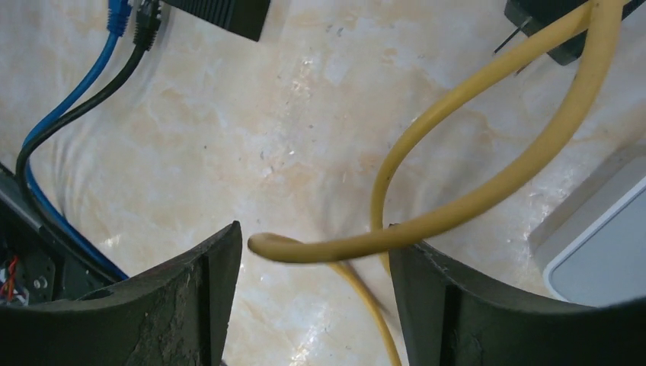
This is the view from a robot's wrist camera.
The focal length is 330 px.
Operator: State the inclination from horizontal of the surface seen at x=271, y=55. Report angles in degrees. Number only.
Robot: 0
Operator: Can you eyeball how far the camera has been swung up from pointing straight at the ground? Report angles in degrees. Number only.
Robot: 27
